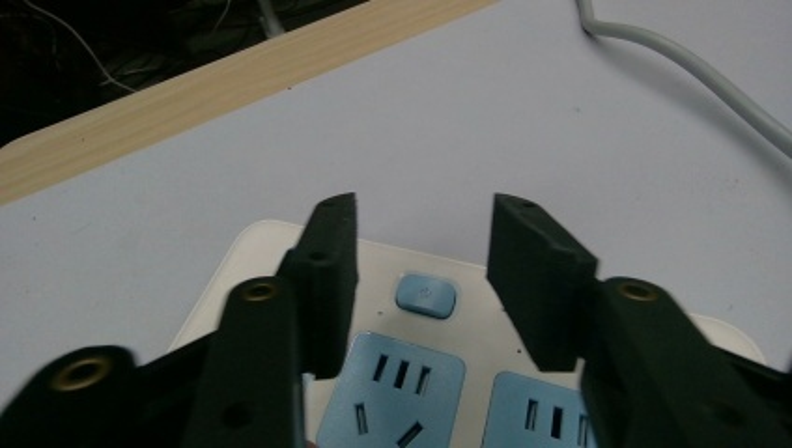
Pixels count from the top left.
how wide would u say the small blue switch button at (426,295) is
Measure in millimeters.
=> 13
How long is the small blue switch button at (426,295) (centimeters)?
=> 1.9
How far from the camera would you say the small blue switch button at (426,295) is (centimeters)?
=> 12.7
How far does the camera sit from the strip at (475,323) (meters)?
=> 0.121
